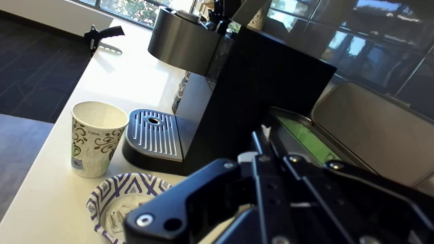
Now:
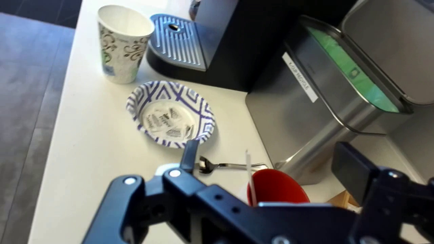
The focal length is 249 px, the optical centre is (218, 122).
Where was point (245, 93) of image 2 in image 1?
hidden
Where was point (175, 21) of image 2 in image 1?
[156, 115]
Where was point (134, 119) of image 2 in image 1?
[92, 218]
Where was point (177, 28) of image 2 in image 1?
[157, 121]
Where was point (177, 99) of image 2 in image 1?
[148, 192]
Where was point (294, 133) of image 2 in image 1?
hidden
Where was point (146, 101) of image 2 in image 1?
[113, 196]
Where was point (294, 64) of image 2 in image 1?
hidden
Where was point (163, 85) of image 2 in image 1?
[134, 178]
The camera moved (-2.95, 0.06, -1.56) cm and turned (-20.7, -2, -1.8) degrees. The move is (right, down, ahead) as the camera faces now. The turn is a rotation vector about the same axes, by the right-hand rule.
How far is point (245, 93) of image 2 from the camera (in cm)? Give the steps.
Match in image 1: hidden, so can't triangulate
Depth by eye ≈ 60.3 cm
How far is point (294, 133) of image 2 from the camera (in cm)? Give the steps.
Match in image 1: hidden, so can't triangulate
Depth by eye ≈ 43.5 cm
